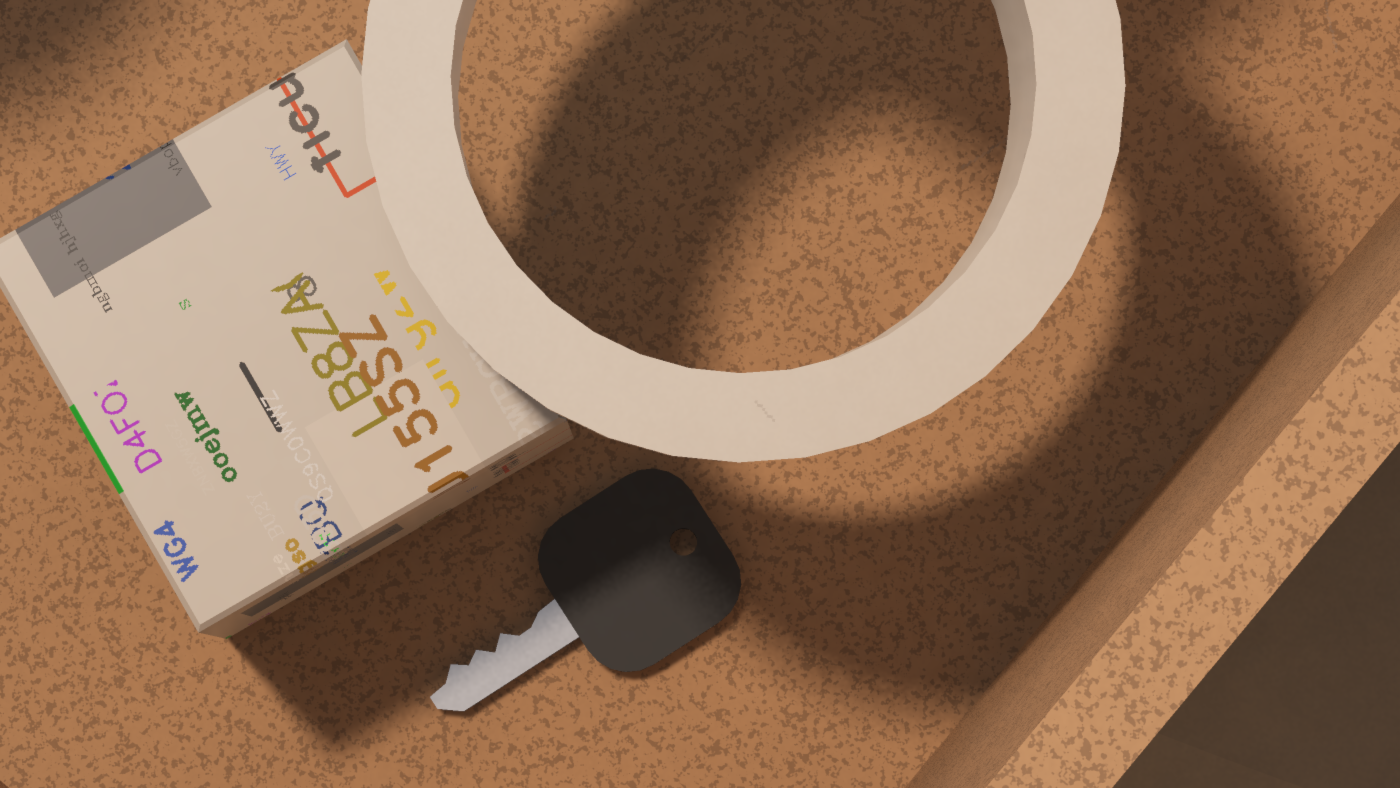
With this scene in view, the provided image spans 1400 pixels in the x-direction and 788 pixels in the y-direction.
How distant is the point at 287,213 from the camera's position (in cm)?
84.9

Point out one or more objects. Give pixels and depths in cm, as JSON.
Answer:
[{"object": "box", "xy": [263, 352], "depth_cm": 84.8}]

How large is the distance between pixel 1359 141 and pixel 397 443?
0.155 meters

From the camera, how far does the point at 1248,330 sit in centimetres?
90.2

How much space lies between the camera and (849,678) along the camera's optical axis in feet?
2.949

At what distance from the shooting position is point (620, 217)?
903 millimetres

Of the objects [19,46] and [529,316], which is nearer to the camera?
[529,316]

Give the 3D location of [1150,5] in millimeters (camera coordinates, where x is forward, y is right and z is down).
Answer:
(905, 66, -57)

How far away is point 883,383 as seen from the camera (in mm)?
800

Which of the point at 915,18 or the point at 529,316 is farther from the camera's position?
the point at 915,18

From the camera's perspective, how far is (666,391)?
0.800 meters

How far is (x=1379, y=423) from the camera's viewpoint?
684 millimetres

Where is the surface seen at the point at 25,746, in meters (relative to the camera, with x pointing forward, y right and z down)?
(0.898, -0.098, 0.051)

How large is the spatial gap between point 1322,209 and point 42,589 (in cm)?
19.5

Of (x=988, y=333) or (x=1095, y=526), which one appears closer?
(x=988, y=333)

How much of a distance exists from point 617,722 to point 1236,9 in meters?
0.138

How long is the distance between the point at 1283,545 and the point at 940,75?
0.760 feet

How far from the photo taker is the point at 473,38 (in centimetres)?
90.4
